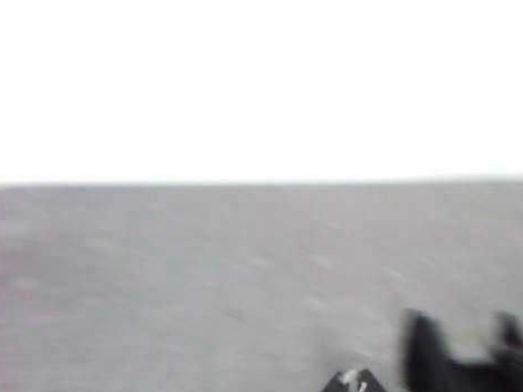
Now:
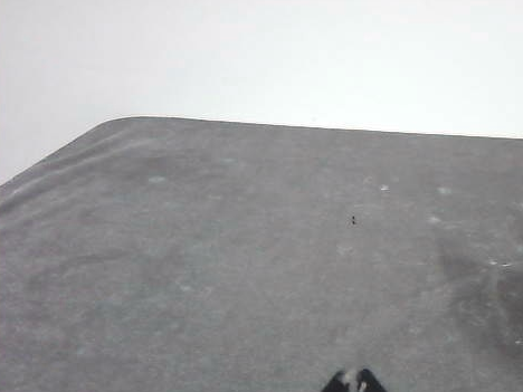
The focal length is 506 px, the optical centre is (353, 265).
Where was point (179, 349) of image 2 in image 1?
out of view
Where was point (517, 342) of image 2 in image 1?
out of view
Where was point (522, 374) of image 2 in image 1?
out of view
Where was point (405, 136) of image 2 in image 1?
[286, 187]
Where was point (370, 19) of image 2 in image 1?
[236, 80]
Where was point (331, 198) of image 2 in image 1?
[213, 284]
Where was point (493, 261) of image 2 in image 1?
[366, 350]
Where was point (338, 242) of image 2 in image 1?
[221, 347]
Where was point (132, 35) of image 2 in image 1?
out of view
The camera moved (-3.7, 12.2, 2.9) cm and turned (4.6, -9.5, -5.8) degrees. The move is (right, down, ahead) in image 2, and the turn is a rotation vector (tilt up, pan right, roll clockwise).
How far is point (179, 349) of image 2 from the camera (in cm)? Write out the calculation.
In image 1: out of view, so can't triangulate
Depth ≈ 31.3 cm
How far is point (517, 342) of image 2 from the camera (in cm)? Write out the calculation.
In image 1: out of view, so can't triangulate
Depth ≈ 33.4 cm
